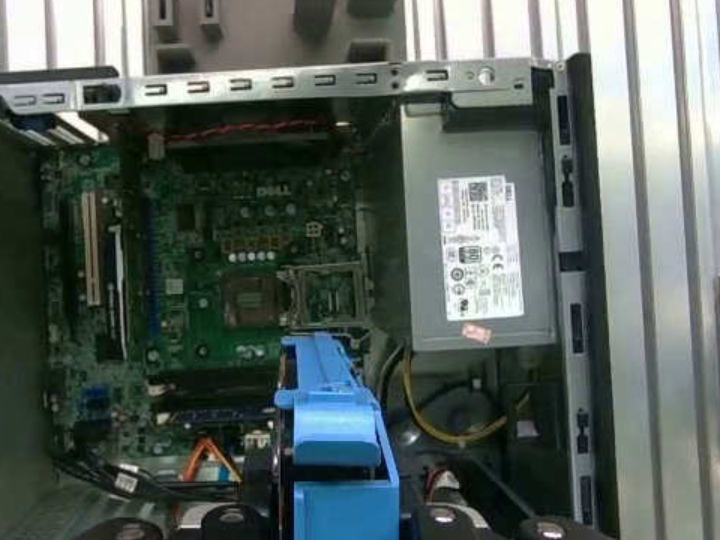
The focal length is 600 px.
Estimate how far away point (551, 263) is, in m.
0.324
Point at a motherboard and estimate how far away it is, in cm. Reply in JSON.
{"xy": [182, 264], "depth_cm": 46.3}
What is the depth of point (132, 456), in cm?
45.9
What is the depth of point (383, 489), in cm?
12.1
